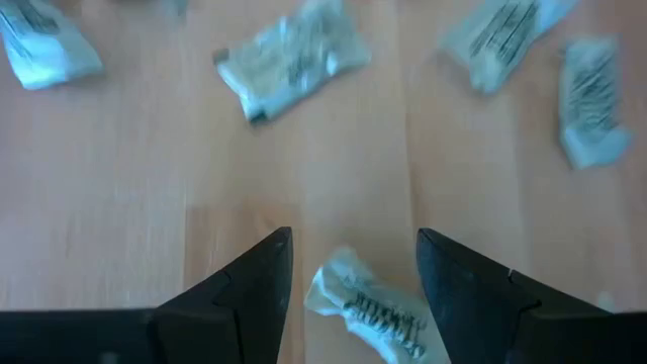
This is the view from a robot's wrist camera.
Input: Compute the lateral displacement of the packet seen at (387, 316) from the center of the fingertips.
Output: From here, 1.1 cm right.
